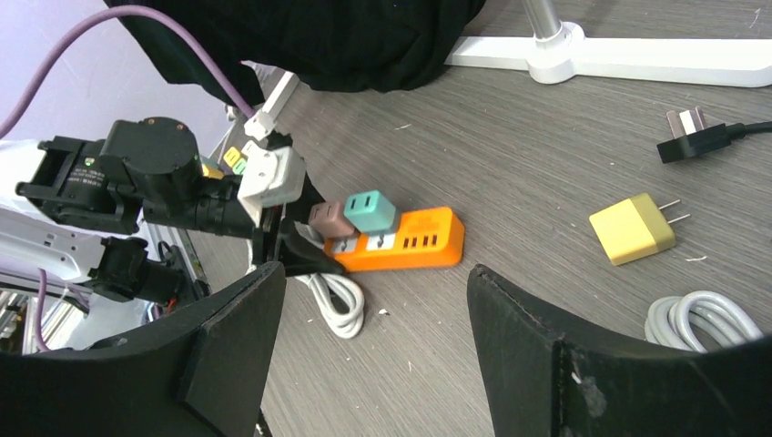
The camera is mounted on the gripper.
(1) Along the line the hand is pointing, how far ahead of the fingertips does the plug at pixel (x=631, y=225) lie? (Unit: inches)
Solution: 4.0
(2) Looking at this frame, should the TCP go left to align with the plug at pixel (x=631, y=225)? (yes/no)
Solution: No.
